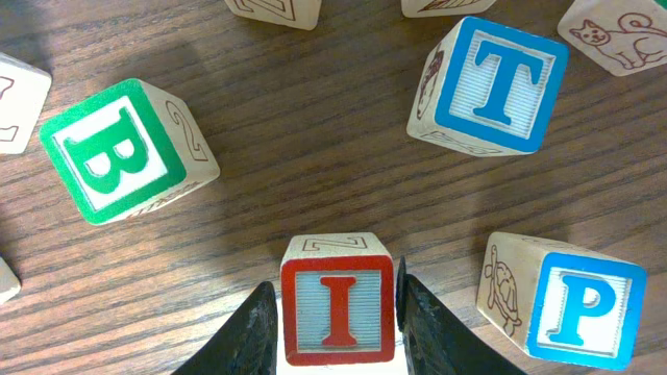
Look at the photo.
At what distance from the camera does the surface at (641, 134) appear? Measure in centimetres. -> 11.9 centimetres.
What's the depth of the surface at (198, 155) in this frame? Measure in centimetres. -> 10.1 centimetres.
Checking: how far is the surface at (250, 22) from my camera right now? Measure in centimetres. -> 11.5 centimetres.
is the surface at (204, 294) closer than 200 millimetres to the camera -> Yes.
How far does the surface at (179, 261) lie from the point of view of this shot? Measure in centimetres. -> 11.9 centimetres.
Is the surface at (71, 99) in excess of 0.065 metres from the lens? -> Yes.
